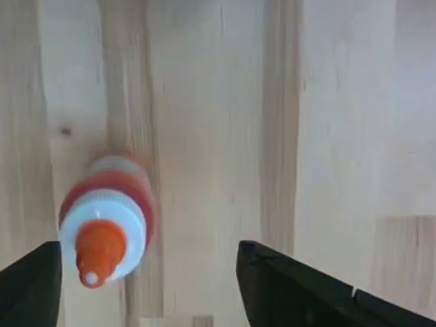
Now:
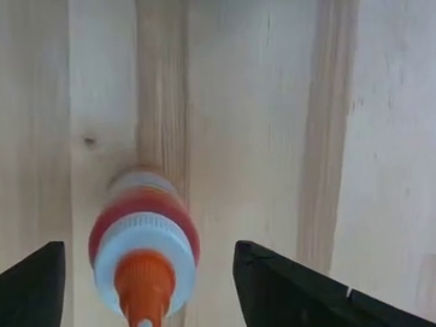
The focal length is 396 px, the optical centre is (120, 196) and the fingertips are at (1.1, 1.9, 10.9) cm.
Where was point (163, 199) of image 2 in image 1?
[129, 181]
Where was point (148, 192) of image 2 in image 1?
[115, 175]
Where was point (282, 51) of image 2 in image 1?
[235, 41]
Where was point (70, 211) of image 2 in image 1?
[52, 198]
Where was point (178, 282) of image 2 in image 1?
[131, 248]
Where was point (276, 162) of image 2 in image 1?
[237, 142]
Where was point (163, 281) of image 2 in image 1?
[115, 246]
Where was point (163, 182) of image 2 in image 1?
[131, 166]
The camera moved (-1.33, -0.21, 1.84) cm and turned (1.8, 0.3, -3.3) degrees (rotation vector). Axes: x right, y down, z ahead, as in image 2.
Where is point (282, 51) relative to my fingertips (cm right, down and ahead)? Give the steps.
Same point in image 1: (235, 41)
Lens distortion: small
With the camera's turn undone = (235, 41) rotated by (-1.8, -0.3, 3.3) degrees = (240, 62)
Disparity in x = 240 - 282 = -42 px
Pixels from centre = 240 - 120 = 120 px
Depth = (focal length * move right - pixels from centre * move ahead) / disparity = (396 * (-1.33) - 120 * 1.84) / (-42) = (-526.68 - 220.8) / (-42) = -747.48 / (-42) = 17.8 cm
Right of the camera = (x - centre x) * depth / focal length = (282 - 120) * 17.8 / 396 = 7.3 cm
Down from the camera = (y - centre y) * depth / focal length = (51 - 196) * 17.8 / 396 = -6.5 cm
Offset = (right, down, depth) - fingertips = (7.3, -6.5, 17.8) - (1.1, 1.9, 10.9) = (6.2, -8.4, 6.9) cm
Is that point where the fingertips would close? no
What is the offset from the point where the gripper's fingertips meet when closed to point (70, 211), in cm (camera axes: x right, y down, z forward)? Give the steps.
Same point in image 1: (52, 198)
Lens distortion: small
With the camera's turn undone = (52, 198) rotated by (-1.8, -0.3, 3.3) degrees = (49, 206)
Disparity in x = 49 - 70 = -21 px
Pixels from centre = 49 - 120 = -71 px
Depth = (focal length * move right - pixels from centre * move ahead) / disparity = (396 * (-1.33) - (-71) * 1.84) / (-21) = (-526.68 - (-130.64)) / (-21) = -396.04 / (-21) = 18.9 cm
Right of the camera = (x - centre x) * depth / focal length = (70 - 120) * 18.9 / 396 = -2.4 cm
Down from the camera = (y - centre y) * depth / focal length = (211 - 196) * 18.9 / 396 = 0.7 cm
Offset = (right, down, depth) - fingertips = (-2.4, 0.7, 18.9) - (1.1, 1.9, 10.9) = (-3.5, -1.2, 8.0) cm
Is that point where the fingertips would close? no
